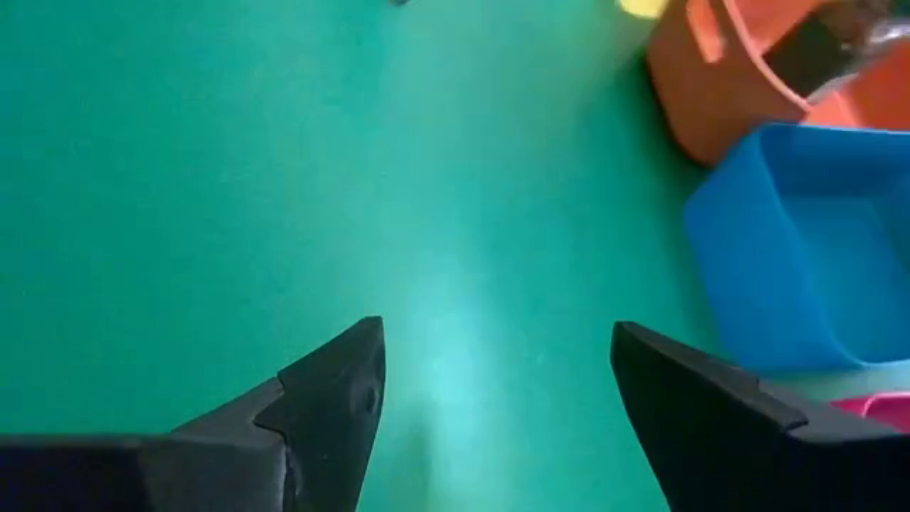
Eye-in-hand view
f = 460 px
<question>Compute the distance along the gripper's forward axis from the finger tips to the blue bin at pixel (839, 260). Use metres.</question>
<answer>~0.190 m</answer>
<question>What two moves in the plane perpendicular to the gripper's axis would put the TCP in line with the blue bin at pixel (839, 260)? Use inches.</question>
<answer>9.6 in to the right and 2.1 in down</answer>
